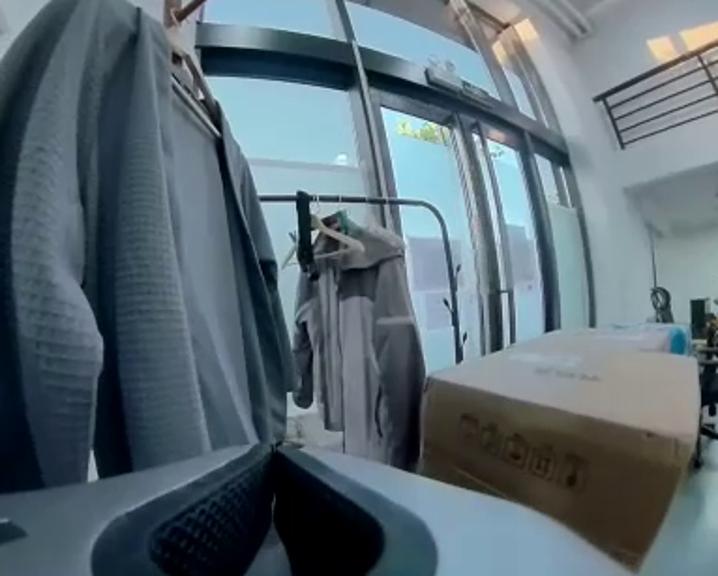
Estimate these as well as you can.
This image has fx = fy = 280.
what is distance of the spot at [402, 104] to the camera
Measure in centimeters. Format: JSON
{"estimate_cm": 174.1}
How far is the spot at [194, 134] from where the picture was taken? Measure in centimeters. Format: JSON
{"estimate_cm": 32.1}
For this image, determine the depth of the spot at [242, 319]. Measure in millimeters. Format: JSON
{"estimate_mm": 383}
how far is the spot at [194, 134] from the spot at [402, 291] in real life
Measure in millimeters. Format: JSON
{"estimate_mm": 650}
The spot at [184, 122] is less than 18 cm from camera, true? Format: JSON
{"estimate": false}
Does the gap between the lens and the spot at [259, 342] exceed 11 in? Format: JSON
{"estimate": true}
